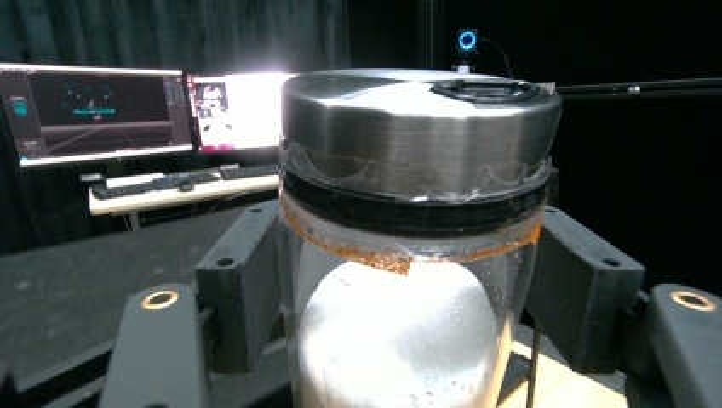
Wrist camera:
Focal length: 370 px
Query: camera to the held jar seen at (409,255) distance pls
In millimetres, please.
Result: 67
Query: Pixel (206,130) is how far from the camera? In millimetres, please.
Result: 2081
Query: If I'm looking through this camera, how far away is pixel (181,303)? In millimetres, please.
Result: 71
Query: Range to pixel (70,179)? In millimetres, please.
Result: 1889
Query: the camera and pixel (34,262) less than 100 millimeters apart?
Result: No
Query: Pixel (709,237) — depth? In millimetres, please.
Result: 885
